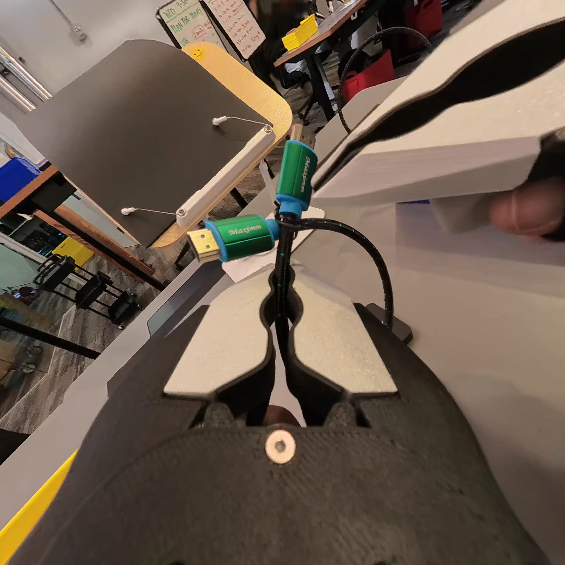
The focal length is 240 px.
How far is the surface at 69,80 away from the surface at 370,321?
~4864 millimeters

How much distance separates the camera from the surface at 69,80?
Around 3073 millimeters.

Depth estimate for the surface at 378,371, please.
The depth is 68 millimeters.

